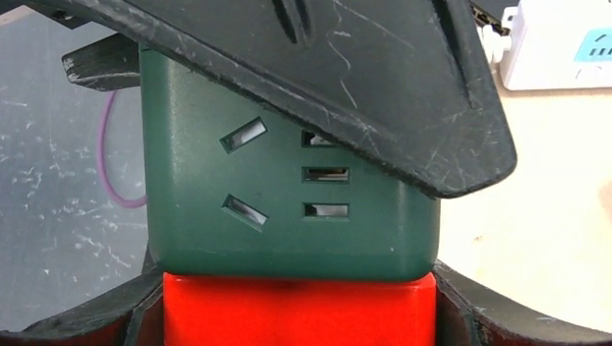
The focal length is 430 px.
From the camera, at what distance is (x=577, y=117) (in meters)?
0.35

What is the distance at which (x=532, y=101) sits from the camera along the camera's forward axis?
1.186 ft

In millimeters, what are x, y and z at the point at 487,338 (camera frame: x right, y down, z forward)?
(29, 26, 67)

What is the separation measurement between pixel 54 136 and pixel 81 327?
0.44m

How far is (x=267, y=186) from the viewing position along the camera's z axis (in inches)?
3.00

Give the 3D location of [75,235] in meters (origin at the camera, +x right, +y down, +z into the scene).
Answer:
(-0.224, 0.061, 0.415)

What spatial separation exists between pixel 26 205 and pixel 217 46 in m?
0.46

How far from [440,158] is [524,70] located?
0.32 m

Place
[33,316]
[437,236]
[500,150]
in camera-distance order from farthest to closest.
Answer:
[33,316]
[437,236]
[500,150]

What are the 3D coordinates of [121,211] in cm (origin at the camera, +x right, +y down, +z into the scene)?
(-17.7, 3.7, 41.1)

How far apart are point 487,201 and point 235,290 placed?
315 mm

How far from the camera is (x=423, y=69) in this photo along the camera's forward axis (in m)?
0.06

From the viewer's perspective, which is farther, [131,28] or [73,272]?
[73,272]

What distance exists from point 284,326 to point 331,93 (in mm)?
49

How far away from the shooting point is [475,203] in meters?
0.35

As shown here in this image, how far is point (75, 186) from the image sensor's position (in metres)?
0.42

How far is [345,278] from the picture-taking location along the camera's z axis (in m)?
0.08

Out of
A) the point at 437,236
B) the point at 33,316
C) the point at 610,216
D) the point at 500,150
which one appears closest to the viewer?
the point at 500,150

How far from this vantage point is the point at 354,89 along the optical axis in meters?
0.06

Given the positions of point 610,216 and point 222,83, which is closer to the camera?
point 222,83

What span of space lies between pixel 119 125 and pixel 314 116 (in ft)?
1.36

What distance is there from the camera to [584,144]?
0.35 m

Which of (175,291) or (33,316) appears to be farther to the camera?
(33,316)
